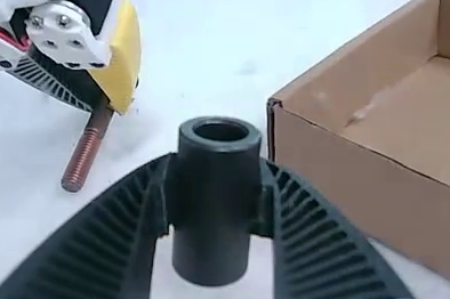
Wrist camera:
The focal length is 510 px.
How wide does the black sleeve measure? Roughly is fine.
around 2 cm
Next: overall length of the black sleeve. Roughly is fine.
around 4 cm
